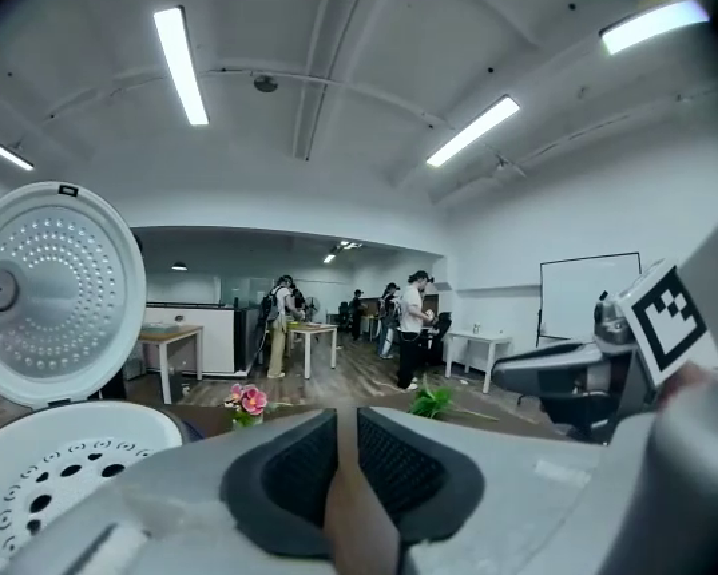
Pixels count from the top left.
How far away from the viewer does the point at [206, 181] sit?
Roughly 2.32 m from the viewpoint.
Relative to the camera, is the point at [344, 365] nearer than the point at [415, 313]? Return a boolean.
false
Quick one: depth of the point at [480, 183]?
I'd estimate 2.78 m.
Depth to the point at [404, 194], please.
Close to 3.43 m.
Of the point at [486, 182] and the point at [496, 392], which sits deeper in the scene?
That's the point at [486, 182].
From the point at [480, 183], how far is the point at [415, 313]?
Around 2.31 m, point to point.
Give the 3D distance separating the point at [206, 181] and the point at [486, 182].
Approximately 4.12 m.
What's the straight distance from the point at [344, 365] over to the point at [404, 194]?
Estimated: 3.21 m.
